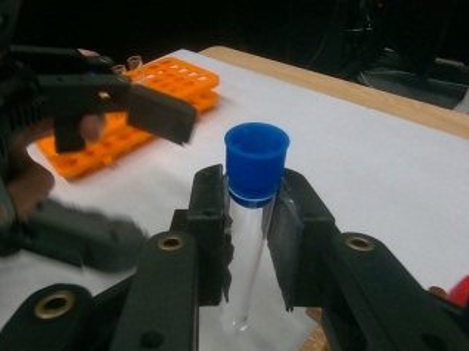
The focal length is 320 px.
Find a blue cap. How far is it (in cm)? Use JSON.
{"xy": [255, 140], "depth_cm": 7.4}
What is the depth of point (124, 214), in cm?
32.2
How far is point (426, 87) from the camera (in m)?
1.658
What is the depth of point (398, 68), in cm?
183.5
